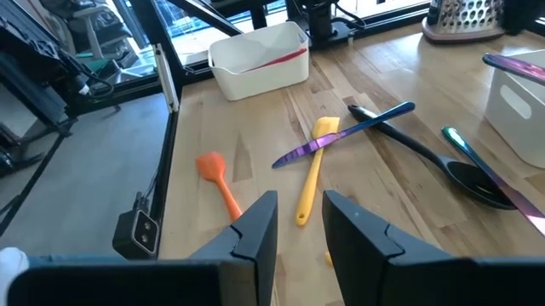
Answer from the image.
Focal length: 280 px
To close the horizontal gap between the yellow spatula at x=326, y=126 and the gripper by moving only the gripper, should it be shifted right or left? Right
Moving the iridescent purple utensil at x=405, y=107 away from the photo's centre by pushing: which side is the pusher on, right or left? Left
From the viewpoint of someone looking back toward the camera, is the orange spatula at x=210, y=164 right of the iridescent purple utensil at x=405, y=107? Yes
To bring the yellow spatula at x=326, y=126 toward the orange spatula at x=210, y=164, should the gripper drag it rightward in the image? No
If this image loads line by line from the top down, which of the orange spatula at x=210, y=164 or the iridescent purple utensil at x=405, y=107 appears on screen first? The iridescent purple utensil
